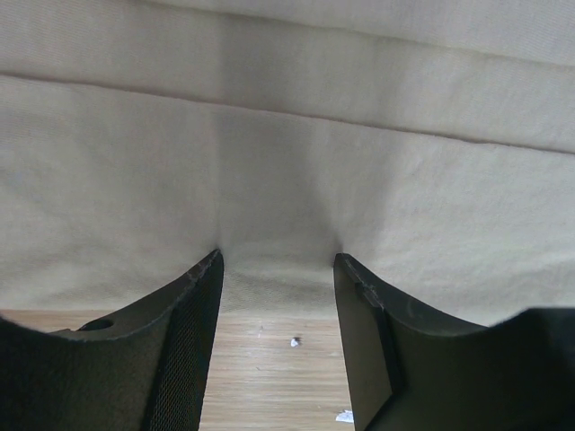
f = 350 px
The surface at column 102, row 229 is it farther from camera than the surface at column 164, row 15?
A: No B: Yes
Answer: B
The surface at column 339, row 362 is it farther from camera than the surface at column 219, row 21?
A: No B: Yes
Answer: B
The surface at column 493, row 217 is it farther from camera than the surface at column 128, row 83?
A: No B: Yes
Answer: B
